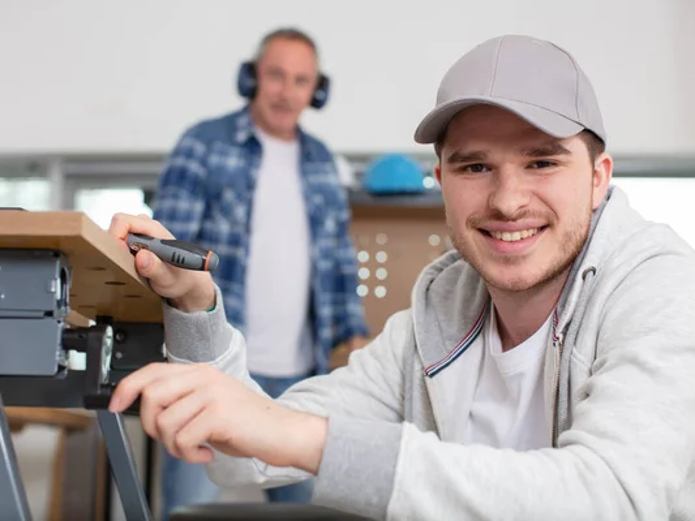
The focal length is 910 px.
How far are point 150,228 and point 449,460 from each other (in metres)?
0.46

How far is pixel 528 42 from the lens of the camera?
109 centimetres

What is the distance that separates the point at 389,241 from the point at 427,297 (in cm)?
207

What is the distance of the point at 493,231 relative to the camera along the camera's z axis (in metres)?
1.18

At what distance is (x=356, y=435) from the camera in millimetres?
753

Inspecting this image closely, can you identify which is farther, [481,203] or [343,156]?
[343,156]

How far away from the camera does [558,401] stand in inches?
41.5

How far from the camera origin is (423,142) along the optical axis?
1.21 metres

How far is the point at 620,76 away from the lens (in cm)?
378

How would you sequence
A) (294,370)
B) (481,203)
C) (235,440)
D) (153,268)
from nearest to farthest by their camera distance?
(235,440)
(153,268)
(481,203)
(294,370)

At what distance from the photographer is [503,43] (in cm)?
107

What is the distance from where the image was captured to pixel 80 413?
3.56m

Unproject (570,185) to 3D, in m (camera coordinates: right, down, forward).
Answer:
(0.28, -0.09, 1.14)

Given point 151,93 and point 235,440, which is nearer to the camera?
point 235,440

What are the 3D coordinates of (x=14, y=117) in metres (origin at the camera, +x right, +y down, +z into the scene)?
(-1.40, -0.60, 3.85)

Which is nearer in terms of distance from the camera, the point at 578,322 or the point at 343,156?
the point at 578,322

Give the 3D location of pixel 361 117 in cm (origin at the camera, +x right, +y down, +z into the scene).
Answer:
(6, -59, 379)

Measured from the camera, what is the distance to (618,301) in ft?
3.26

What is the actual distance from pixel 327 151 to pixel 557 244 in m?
1.64

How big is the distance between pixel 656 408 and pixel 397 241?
8.37 feet

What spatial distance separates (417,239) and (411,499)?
2.67 metres

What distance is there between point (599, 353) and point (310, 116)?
2904mm

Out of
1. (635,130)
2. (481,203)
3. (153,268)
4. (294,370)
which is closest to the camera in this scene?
(153,268)
